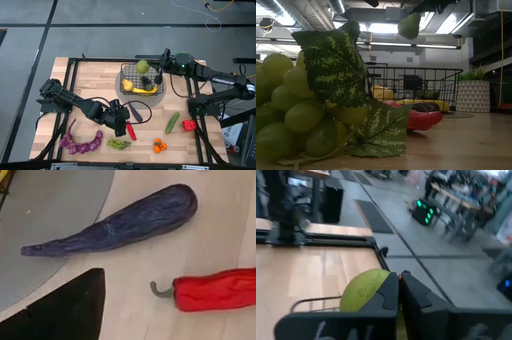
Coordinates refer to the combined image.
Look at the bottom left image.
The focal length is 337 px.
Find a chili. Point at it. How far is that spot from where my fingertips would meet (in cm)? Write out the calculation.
Where the fingertips would meet: pixel (184, 289), depth ~ 11.0 cm
Chili: pixel (243, 287), depth ~ 28.3 cm
Ahead = object depth - fingertip depth = 28.3 - 11.0 = 17.3 cm
Right of the fingertips ~ 6.6 cm
Down from the fingertips ~ 2.8 cm
Total distance = sqrt(ahead**2 + right**2 + down**2) = sqrt(17.3**2 + 6.6**2 + 2.8**2) = 18.7 cm
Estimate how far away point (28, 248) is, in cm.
31.5
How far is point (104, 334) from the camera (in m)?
0.307
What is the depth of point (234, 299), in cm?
28.1
